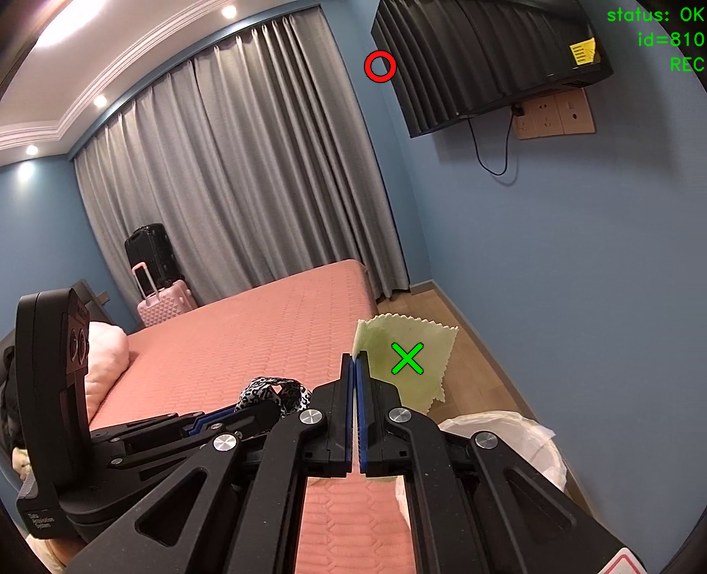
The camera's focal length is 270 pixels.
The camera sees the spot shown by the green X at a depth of 13.5 centimeters.
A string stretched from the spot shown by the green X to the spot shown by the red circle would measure 161.6 centimeters.
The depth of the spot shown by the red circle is 110.3 centimeters.
